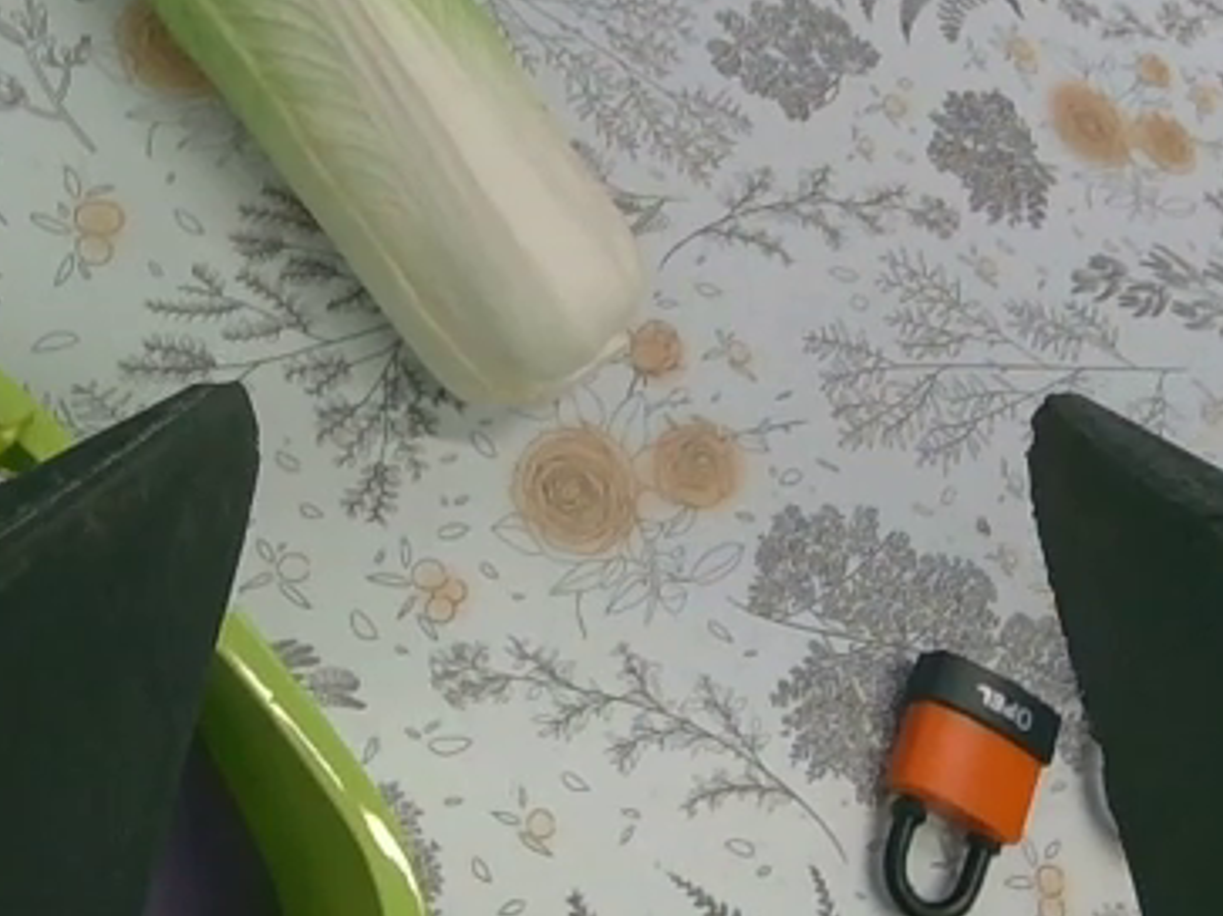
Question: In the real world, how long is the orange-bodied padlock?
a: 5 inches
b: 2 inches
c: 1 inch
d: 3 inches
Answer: d: 3 inches

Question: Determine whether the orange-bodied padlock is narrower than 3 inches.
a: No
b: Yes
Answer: b: Yes

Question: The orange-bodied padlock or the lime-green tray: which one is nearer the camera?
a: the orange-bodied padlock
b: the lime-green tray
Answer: b: the lime-green tray

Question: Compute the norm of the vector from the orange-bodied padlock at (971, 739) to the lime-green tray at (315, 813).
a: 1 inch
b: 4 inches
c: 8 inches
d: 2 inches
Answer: c: 8 inches

